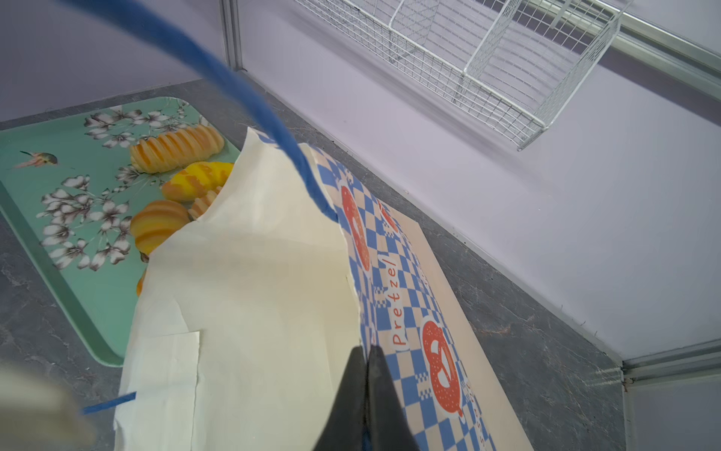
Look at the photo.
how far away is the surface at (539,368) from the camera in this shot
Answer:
Around 0.436 metres.
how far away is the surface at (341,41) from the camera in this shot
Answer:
Around 0.540 metres.
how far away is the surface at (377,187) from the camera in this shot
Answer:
Around 0.585 metres.
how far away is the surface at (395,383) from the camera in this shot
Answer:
Around 0.104 metres.
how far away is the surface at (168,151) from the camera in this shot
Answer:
Around 0.445 metres.
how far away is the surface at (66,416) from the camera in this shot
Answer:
Around 0.260 metres.
